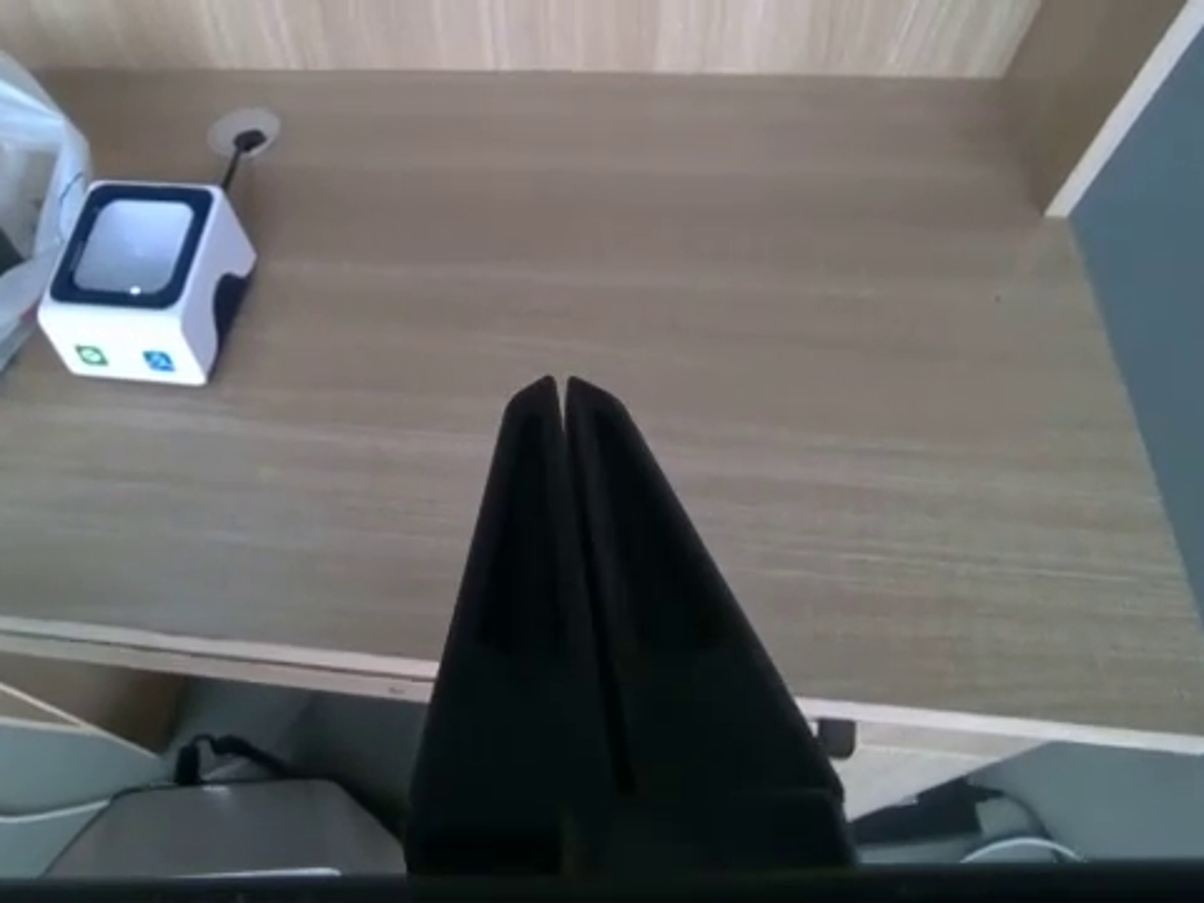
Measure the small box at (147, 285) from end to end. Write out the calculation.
Actual size ≈ 12.4 cm
Edge pixels: (113, 376), (187, 184)
Apparent size = √((187 - 113)² + (376 - 184)²) = 206 px
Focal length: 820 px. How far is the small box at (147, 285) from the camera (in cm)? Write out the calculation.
Depth = focal length × actual size / apparent size = 820 × 12.4 / 206 = 49.4 cm
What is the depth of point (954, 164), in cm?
55.2
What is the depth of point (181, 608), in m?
0.416
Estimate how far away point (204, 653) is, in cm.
41.4
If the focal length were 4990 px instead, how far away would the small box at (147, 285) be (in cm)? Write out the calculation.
Depth = focal length × actual size / apparent size = 4990 × 12.4 / 206 = 300.4 cm
